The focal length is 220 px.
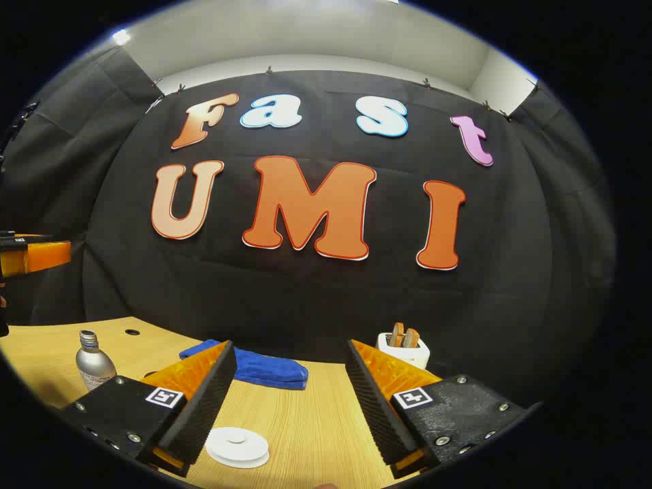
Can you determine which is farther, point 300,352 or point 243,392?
point 300,352

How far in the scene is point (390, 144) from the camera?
67.2 cm

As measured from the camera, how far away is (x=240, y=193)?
0.648 meters

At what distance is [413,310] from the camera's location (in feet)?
2.103

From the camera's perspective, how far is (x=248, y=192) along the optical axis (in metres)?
0.649

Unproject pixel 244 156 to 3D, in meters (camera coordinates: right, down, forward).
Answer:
(-0.271, -0.354, 0.665)

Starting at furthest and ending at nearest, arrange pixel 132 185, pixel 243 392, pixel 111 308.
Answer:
1. pixel 132 185
2. pixel 111 308
3. pixel 243 392

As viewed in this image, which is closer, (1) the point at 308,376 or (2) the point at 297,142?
(1) the point at 308,376

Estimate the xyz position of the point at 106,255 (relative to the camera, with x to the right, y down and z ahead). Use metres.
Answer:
(-0.916, 0.043, 0.565)

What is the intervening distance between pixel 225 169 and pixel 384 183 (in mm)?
538

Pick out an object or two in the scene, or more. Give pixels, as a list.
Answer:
- white teacup lid (236,446)

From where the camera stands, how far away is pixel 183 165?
0.662 metres

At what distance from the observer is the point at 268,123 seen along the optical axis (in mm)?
700

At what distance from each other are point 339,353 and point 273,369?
250 mm

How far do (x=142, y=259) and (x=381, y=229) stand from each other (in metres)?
0.869

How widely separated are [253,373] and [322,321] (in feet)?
0.916

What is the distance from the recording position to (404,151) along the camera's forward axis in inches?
26.24

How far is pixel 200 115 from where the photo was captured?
0.713 meters
